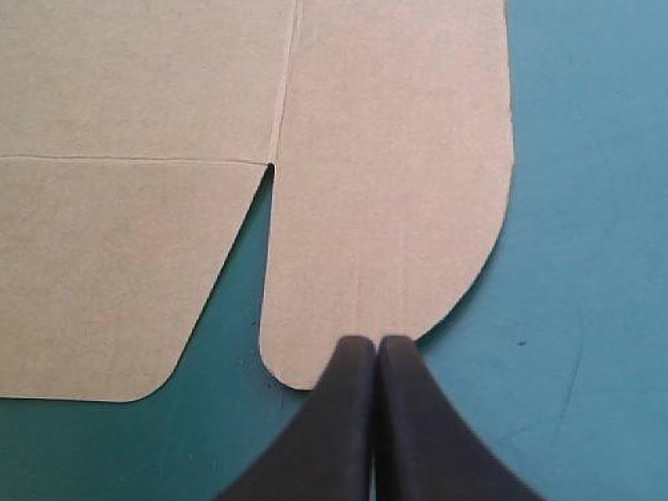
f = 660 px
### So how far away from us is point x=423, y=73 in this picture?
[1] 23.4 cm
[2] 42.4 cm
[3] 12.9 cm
1

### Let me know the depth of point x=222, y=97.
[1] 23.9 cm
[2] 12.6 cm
1

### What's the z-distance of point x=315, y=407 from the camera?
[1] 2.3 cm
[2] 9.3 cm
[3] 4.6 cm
2

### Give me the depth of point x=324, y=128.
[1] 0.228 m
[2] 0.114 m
1

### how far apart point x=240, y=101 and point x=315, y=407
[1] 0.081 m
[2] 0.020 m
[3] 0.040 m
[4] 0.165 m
4

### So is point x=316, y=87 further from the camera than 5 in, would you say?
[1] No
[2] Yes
2

